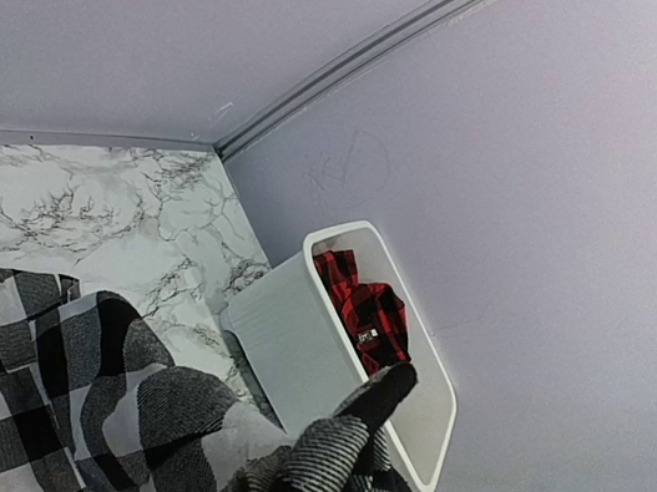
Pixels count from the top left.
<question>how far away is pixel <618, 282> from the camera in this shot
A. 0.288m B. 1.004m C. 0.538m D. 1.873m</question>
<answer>C. 0.538m</answer>
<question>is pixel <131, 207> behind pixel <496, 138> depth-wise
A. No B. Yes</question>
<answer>A. No</answer>
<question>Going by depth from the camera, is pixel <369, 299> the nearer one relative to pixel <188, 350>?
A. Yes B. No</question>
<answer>B. No</answer>
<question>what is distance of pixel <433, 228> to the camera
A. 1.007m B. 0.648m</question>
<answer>B. 0.648m</answer>
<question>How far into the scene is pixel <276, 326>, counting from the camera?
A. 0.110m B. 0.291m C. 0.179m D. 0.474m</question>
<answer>D. 0.474m</answer>
